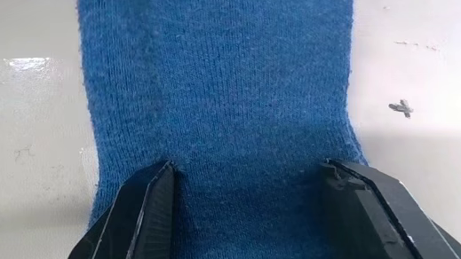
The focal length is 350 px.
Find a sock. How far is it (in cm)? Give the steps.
Location: (215, 25)
Opposite edges: (96, 144), (350, 127)
Apparent size = sqrt((350 - 96)**2 + (144 - 127)**2) = 255 px
Actual size ~ 7.3 cm
Distance = focal length * actual size / apparent size = 350 * 7.3 / 255 = 10.0 cm
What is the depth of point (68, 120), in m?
0.104
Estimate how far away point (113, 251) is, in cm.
6.4
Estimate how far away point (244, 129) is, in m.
0.098
